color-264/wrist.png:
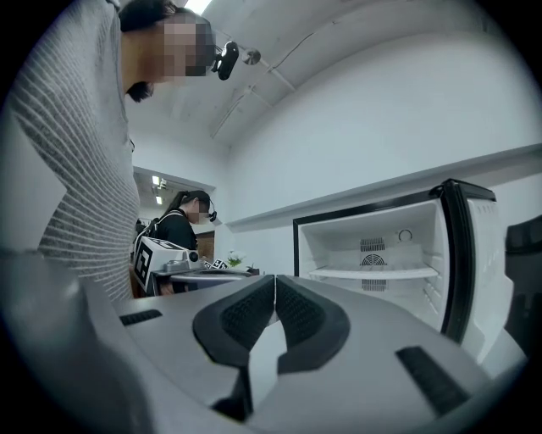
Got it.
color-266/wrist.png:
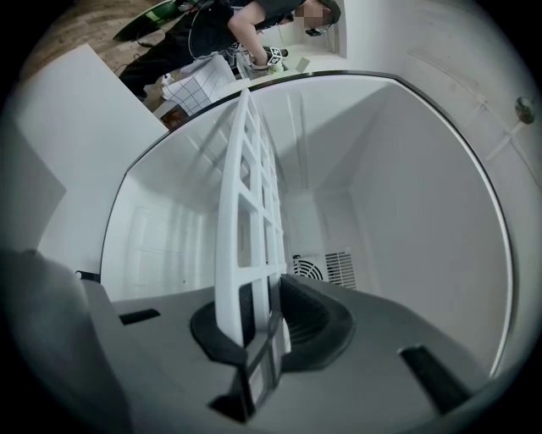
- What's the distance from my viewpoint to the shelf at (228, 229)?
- About 0.05 m from the camera.
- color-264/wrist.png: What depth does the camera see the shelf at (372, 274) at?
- I'd estimate 0.28 m.
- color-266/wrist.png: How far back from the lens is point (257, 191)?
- Roughly 0.09 m from the viewpoint.
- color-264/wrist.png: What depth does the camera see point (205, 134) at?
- That's 2.27 m.
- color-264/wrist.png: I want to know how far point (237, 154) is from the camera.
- The camera is 2.28 m from point (237, 154).
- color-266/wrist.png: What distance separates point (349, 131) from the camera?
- Depth: 0.13 m.
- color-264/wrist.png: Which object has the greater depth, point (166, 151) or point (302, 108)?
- Probably point (166, 151).
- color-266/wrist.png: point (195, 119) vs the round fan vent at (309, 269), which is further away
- The round fan vent at (309, 269), I'd say.
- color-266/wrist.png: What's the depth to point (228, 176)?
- 0.06 m from the camera.
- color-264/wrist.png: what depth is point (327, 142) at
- Depth: 0.98 m.
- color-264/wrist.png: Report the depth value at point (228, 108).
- 1.81 m from the camera.
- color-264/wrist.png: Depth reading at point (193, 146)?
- The camera is 2.08 m from point (193, 146).
